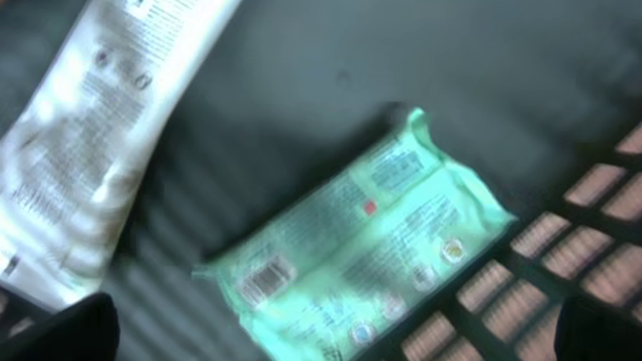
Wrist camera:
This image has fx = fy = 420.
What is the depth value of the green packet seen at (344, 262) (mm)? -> Around 194 millimeters.
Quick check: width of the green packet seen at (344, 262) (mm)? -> Around 73 millimeters.
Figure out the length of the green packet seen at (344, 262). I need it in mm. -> Around 130 millimeters.
